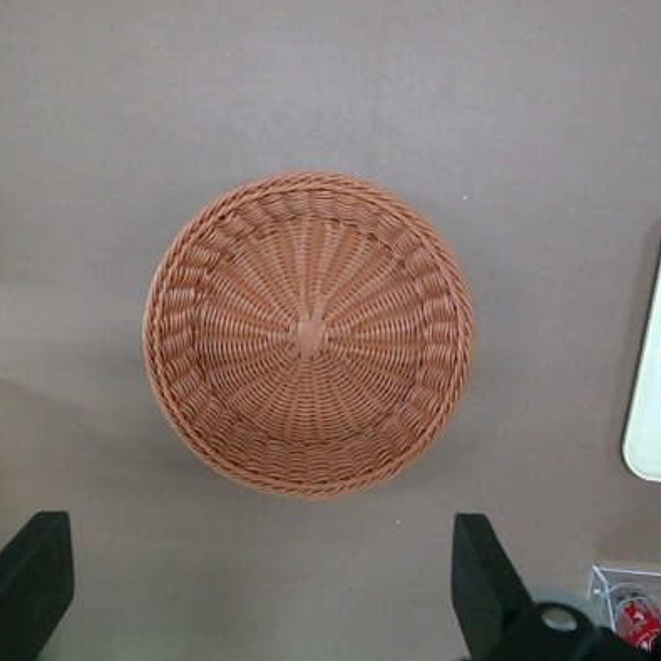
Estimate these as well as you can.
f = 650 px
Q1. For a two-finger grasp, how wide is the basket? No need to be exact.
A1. That'd be about 11 inches.

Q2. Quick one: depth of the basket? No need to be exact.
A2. 24 inches.

